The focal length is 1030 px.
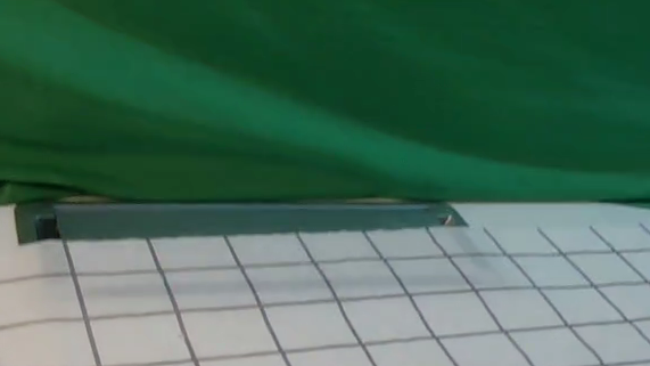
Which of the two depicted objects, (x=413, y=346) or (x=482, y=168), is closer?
(x=413, y=346)

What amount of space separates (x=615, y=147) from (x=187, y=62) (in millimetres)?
352

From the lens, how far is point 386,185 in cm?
72.2

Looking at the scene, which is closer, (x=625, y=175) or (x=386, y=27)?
(x=386, y=27)

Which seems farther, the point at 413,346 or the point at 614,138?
the point at 614,138

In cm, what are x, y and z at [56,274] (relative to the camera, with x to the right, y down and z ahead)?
(-14.7, 5.0, 58.5)

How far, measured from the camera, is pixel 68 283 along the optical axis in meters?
0.578

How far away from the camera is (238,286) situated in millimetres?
607

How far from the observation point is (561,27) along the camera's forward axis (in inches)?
28.37

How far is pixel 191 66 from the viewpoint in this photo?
64.3 centimetres

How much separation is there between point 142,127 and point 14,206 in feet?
0.289

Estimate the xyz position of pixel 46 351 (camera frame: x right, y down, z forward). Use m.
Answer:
(-0.137, 0.084, 0.526)

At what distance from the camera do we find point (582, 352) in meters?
0.614

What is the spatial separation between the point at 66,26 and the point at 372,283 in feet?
0.770

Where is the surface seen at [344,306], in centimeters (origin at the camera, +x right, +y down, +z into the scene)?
(1.2, 7.3, 60.9)

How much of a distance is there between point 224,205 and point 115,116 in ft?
0.313

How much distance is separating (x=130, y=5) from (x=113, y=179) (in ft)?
0.366

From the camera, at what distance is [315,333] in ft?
1.909

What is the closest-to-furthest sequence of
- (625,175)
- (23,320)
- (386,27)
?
(23,320), (386,27), (625,175)

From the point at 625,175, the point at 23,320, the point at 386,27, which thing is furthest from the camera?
the point at 625,175

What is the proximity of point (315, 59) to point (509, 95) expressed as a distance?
0.155 meters

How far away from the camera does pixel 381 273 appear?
0.651 metres

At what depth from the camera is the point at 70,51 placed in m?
0.609
